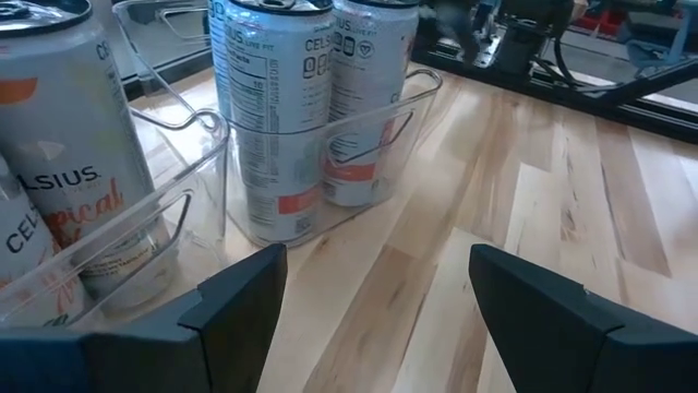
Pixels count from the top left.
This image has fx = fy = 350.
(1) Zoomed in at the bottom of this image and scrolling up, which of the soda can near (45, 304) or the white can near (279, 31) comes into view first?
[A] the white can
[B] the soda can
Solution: B
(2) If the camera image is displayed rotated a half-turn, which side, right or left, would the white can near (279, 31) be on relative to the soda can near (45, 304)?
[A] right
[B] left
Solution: B
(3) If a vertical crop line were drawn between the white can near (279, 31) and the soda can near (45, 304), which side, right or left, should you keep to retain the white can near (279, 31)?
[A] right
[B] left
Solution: A
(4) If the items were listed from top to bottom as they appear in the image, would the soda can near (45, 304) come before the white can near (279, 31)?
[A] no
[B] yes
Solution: A
